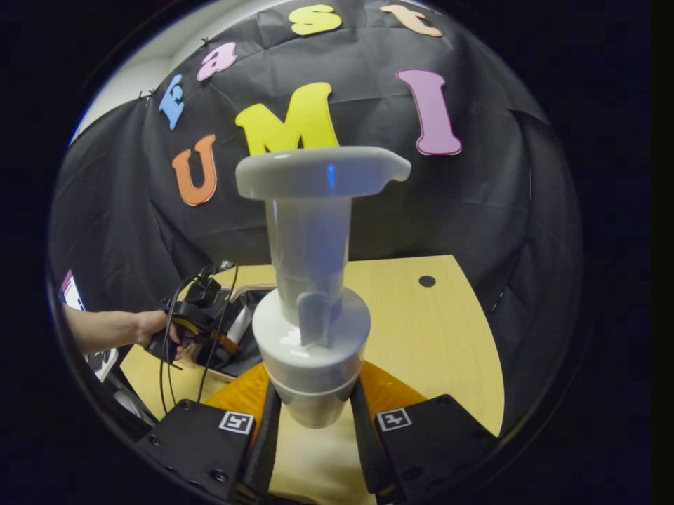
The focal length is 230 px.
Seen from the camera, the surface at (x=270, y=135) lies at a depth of 72.2 cm.
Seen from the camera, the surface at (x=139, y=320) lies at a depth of 28.1 cm.
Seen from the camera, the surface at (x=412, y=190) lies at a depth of 74.3 cm.
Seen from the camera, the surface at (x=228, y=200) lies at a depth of 89.8 cm.
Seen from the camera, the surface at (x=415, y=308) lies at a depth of 59.6 cm.
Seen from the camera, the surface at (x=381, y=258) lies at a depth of 91.0 cm.
